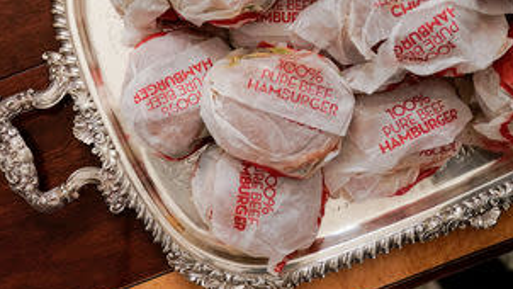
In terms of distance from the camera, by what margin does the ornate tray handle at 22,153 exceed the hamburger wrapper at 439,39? 13.2 cm.
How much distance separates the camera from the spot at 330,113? 59.4 cm.
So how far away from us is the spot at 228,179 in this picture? 62.9 cm.
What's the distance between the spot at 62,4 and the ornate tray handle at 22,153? 13.0 cm.
